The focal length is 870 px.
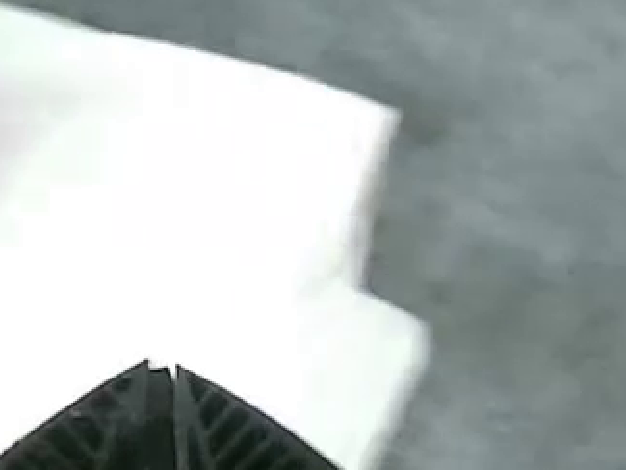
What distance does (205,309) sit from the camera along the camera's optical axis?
7.34 inches

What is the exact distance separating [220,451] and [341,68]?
0.10 meters

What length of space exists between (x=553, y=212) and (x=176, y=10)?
0.09 meters

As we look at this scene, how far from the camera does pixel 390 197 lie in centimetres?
19.1

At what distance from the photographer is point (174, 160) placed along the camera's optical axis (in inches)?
7.04

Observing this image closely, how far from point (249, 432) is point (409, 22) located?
0.10m

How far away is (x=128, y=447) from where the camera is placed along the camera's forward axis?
115 mm

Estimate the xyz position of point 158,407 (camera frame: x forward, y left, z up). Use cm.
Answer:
(12.4, 2.2, -2.5)

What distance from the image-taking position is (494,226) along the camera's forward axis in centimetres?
19.7

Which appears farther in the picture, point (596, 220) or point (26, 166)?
point (596, 220)

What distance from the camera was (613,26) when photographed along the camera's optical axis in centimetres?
19.5

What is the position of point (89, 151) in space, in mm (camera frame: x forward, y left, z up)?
(174, 45, 17)

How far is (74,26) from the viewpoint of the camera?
0.556ft

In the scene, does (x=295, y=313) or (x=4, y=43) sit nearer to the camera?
(x=4, y=43)

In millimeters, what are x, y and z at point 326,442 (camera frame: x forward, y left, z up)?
(199, -3, -47)

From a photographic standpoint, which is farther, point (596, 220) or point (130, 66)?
point (596, 220)

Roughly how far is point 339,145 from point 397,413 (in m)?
0.06

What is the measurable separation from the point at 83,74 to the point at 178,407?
0.258 ft

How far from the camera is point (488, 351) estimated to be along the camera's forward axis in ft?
0.67

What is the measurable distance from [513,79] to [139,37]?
0.08 metres

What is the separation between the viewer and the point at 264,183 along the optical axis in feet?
0.60
